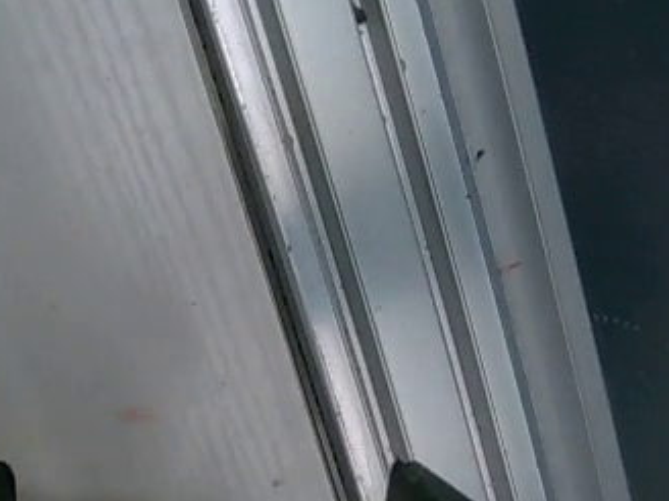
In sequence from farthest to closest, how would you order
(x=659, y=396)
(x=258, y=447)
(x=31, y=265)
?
(x=659, y=396) > (x=258, y=447) > (x=31, y=265)

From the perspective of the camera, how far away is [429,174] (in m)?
0.235

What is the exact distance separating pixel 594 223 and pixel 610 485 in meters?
0.085

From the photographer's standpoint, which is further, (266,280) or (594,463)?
(594,463)

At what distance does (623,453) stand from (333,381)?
0.344ft

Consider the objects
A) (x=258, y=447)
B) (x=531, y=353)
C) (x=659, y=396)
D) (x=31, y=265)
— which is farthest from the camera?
(x=659, y=396)

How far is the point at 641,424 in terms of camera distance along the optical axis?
0.872 feet

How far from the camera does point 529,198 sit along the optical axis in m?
0.246

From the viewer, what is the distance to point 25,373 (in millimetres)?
196

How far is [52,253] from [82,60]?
0.049 m

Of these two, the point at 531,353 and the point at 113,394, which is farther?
the point at 531,353

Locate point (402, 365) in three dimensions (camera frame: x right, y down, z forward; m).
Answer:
(0.019, 0.034, 0.233)

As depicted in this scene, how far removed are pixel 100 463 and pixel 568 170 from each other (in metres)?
0.161

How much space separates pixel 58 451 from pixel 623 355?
17.7 centimetres

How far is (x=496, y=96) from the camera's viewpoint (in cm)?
24.1

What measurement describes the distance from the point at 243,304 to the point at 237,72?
0.203 feet

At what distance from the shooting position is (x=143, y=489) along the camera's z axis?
0.683ft

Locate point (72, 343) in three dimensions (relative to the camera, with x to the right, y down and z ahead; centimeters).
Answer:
(-6.9, 2.4, 20.1)

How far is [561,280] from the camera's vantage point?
251 mm

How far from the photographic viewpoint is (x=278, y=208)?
0.721 feet

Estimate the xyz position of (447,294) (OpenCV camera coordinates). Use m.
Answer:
(0.033, 0.013, 0.238)

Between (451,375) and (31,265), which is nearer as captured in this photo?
(31,265)

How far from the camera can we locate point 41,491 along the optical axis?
19.8 centimetres
